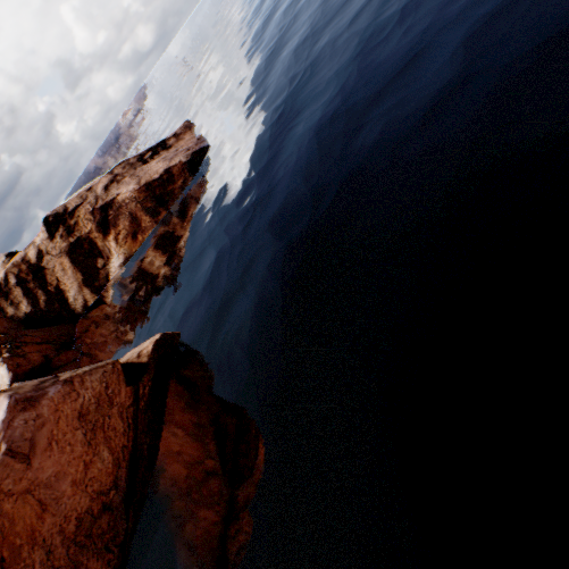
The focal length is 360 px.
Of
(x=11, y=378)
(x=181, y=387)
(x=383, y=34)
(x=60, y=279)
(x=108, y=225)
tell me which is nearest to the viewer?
(x=181, y=387)

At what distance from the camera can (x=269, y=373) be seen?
16.6 metres

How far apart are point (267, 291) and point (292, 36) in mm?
37456

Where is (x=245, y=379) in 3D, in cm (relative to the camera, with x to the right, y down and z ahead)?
(-181, 464, 1768)

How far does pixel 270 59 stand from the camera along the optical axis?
4521cm

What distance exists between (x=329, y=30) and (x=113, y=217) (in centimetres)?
3227

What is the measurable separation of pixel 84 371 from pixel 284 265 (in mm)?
11160

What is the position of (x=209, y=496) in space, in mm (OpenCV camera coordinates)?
(-3148, 9073, 15600)

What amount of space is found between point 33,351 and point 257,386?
35.6m

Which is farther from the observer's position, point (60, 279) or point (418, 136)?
point (60, 279)

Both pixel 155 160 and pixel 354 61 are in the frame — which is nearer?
pixel 354 61

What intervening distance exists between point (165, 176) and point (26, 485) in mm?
36155

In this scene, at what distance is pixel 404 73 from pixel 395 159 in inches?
280

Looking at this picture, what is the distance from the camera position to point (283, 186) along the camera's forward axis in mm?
25163

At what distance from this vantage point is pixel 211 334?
2242 cm

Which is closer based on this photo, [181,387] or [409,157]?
[409,157]

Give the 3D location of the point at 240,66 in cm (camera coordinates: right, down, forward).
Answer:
(-662, -3352, 5726)

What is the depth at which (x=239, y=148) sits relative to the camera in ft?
121

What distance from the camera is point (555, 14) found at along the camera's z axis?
14.3m

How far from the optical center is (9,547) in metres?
14.6

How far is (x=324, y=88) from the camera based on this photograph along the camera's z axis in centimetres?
2847

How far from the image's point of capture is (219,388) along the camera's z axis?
19.0 metres

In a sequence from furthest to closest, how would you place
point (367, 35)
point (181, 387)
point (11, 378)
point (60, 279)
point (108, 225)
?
point (60, 279) → point (108, 225) → point (11, 378) → point (367, 35) → point (181, 387)
